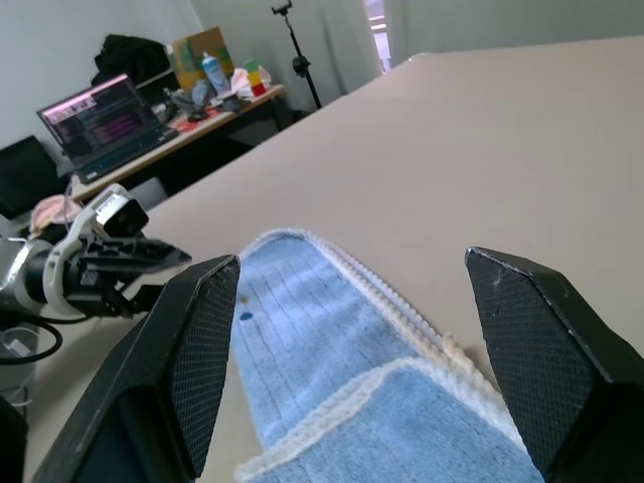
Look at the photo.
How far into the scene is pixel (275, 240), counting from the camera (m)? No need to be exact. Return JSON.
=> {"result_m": 0.38}
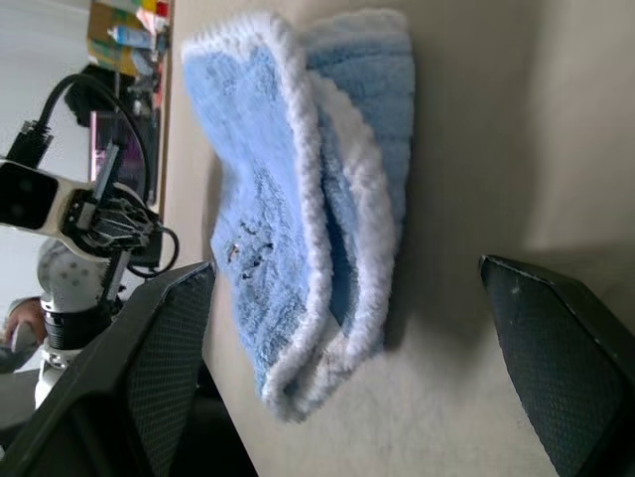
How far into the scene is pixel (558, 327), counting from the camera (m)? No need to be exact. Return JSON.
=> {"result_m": 0.07}
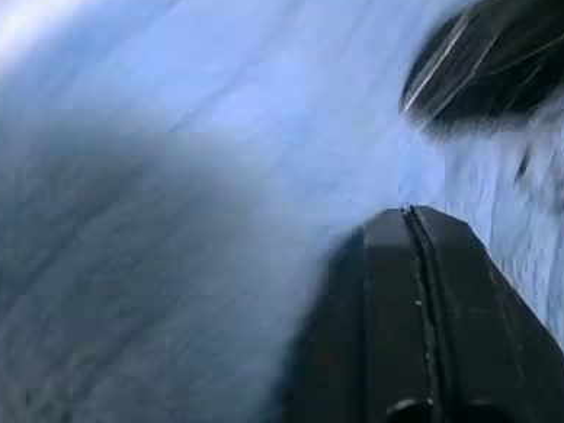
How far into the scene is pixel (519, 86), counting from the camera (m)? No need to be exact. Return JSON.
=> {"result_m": 0.11}
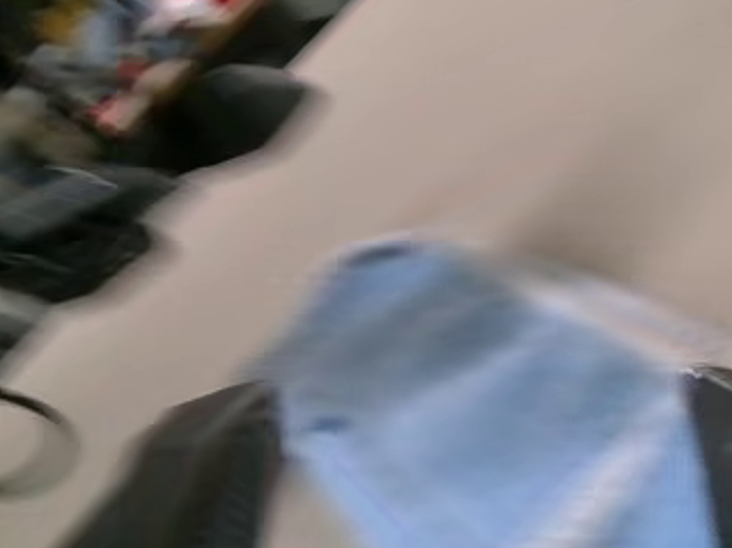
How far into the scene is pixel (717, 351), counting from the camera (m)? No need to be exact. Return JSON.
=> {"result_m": 0.23}
